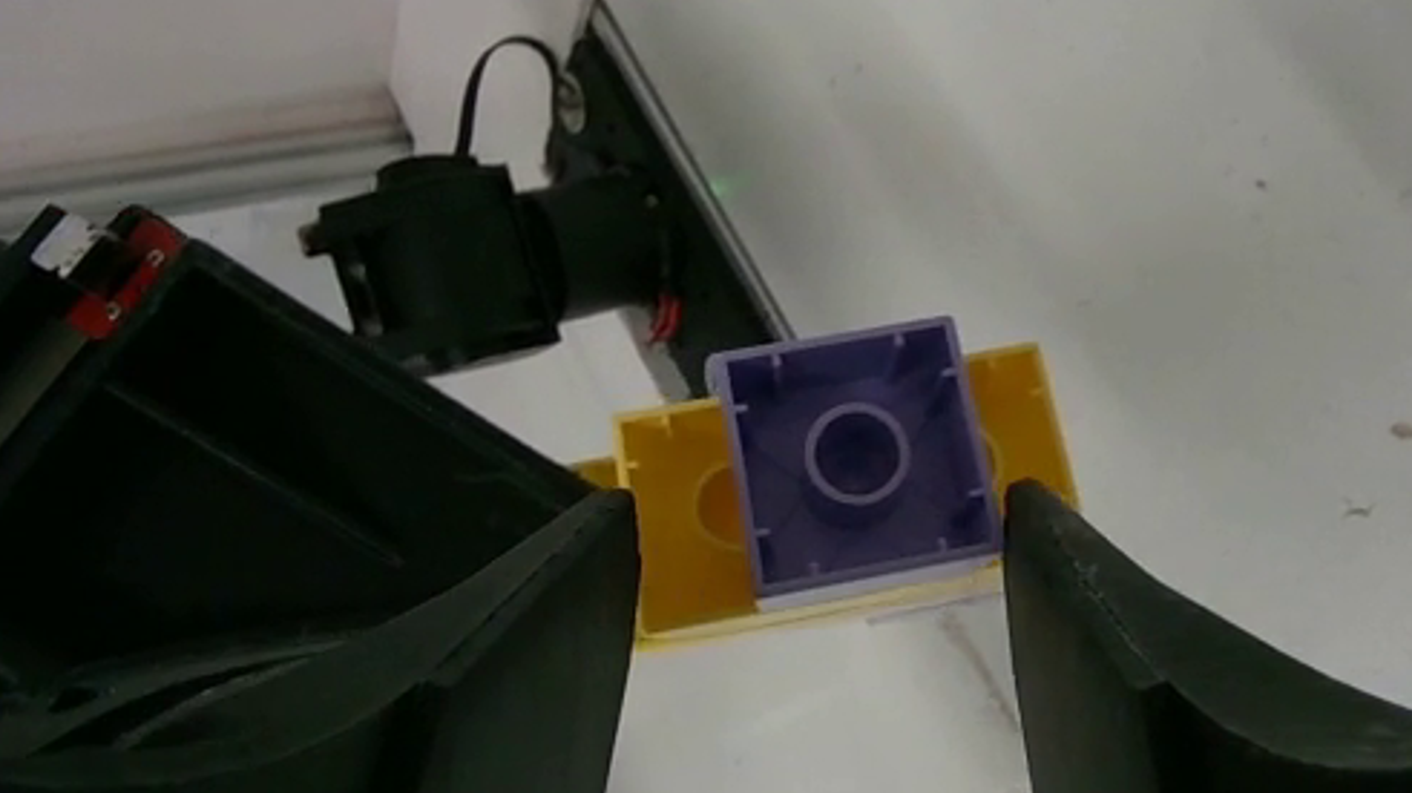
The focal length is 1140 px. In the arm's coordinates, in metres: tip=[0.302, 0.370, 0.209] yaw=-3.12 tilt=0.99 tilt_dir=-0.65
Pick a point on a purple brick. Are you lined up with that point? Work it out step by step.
Purple brick: pixel (849, 426)
Spot straight below the gripper: (820, 508)
Offset right in the picture ≈ -0.001 m
Offset up in the picture ≈ 0.010 m
Picture right, in the arm's axes = (cos(yaw), sin(yaw)) = (cos(-3.12), sin(-3.12)) = (-1.000, -0.022)
Picture up, in the arm's axes = (-sin(yaw), cos(yaw)) = (0.022, -1.000)
Move = offset right · picture right + offset up · picture up = -0.001 · (-1.000, -0.022) + 0.010 · (0.022, -1.000) = (0.001, -0.010) m
Target = tip + move = (0.302, 0.370) + (0.001, -0.010) = (0.303, 0.360) m
Length of the move = √(0.001² + (-0.010)²) = 0.010 m
Lined up (within 0.02 m)? 0.010 < 0.02, so yes
